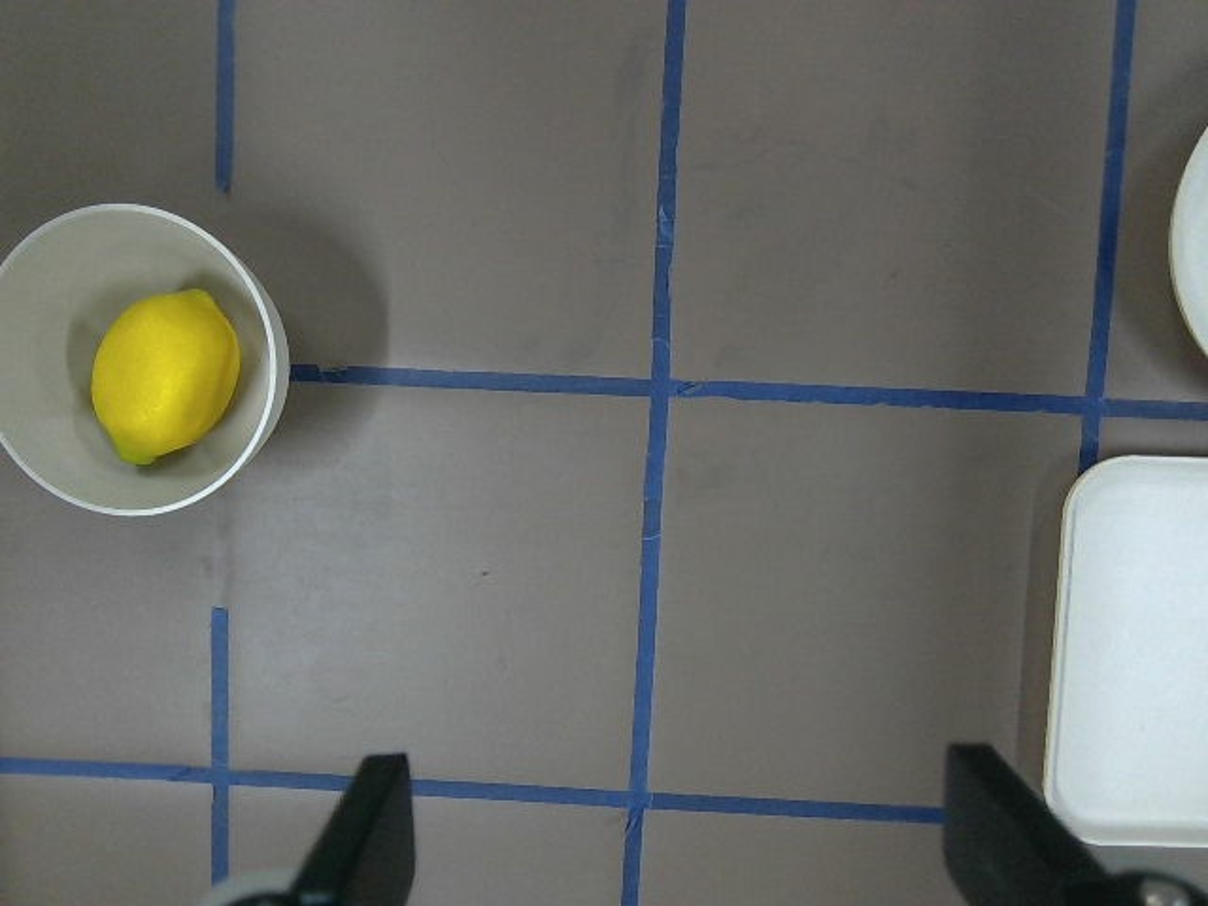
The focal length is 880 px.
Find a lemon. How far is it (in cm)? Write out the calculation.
Location: (165, 369)
Endpoints: (94, 405), (236, 340)
Apparent size = √((236 − 94)² + (405 − 340)²) = 156 px
True size ≈ 7.6 cm
Depth = focal length × true size / apparent size = 880 × 7.6 / 156 = 42.9 cm
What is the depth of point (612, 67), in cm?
47.1
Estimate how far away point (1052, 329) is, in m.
0.48
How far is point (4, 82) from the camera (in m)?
0.48
